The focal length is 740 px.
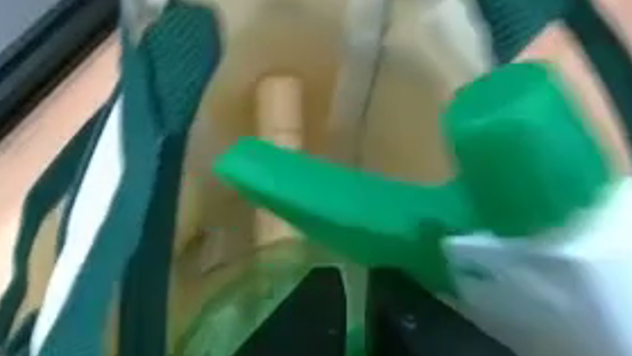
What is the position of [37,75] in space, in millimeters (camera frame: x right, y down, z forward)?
(-126, -46, 324)

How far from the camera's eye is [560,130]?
0.299ft

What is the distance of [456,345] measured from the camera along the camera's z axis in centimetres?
7.9

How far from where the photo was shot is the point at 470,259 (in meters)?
0.098

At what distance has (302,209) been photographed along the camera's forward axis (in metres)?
0.111

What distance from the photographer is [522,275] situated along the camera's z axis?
0.095 meters

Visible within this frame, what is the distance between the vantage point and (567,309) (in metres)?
0.093

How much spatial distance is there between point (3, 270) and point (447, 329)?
243 millimetres

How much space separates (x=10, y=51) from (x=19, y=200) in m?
0.075

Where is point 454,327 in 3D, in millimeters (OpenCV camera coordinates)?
(16, 17, 84)

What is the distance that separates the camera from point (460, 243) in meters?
0.098

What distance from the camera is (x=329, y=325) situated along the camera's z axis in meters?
0.084

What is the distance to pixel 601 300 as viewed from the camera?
0.091 meters

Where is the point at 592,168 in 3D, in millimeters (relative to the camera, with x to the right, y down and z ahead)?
(35, -1, 94)
